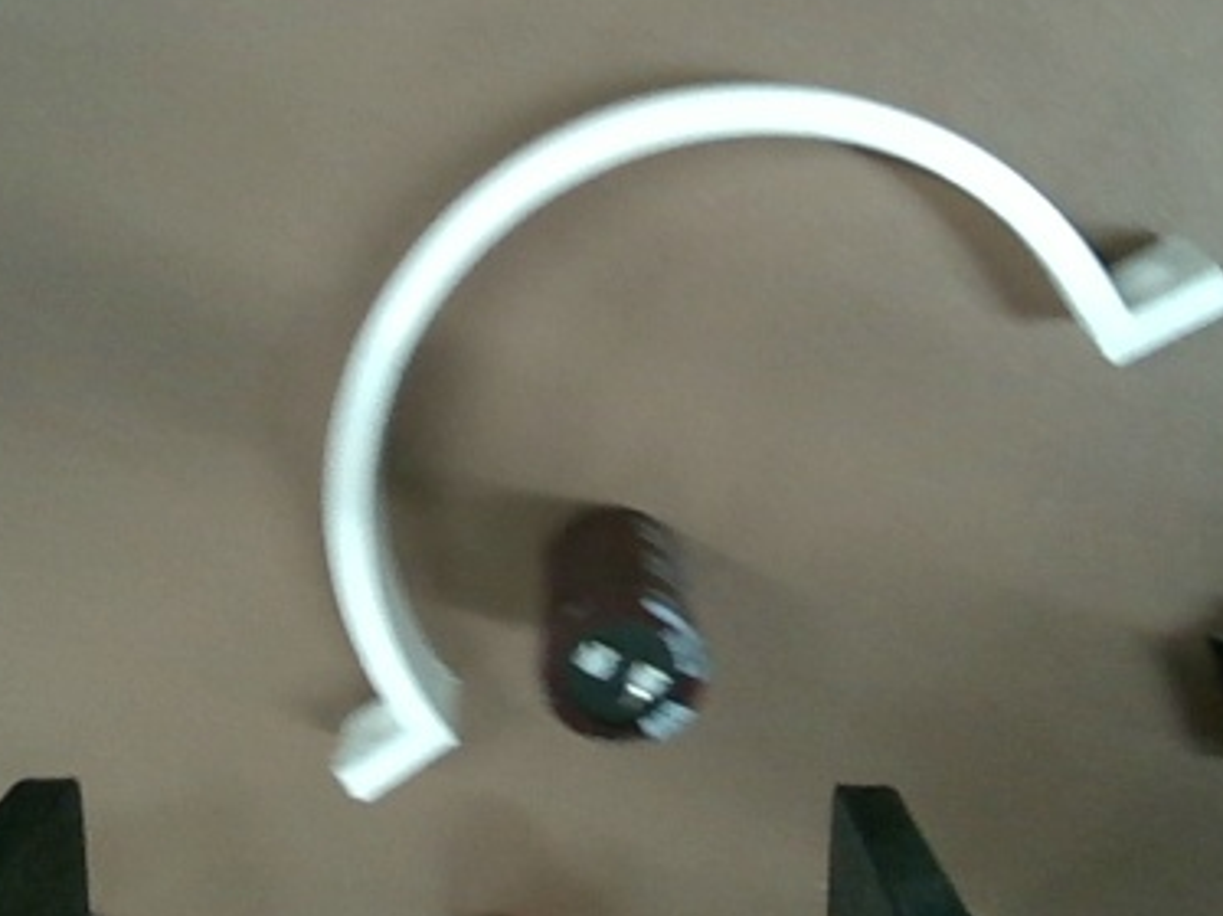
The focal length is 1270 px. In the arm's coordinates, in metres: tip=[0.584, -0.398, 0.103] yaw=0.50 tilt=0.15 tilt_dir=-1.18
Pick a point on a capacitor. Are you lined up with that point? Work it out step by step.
Capacitor: pixel (626, 659)
Going straight down, the gripper lands at: (495, 554)
Gap right in the picture ≈ 0.025 m
Gap up in the picture ≈ -0.001 m
Picture right, in the arm's axes = (cos(yaw), sin(yaw)) = (cos(0.50), sin(0.50)) = (0.878, 0.479)
Picture up, in the arm's axes = (-sin(yaw), cos(yaw)) = (-0.479, 0.878)
Move = gap right * picture right + gap up * picture up = 0.025 * (0.878, 0.479) + (-0.001) * (-0.479, 0.878) = (0.022, 0.011) m
Goal = tip + move = (0.584, -0.398) + (0.022, 0.011) = (0.606, -0.387) m
Distance to move = sqrt(0.022^2 + 0.011^2) = 0.025 m
Lined up (within 0.02 m)? 0.025 >= 0.02, so no
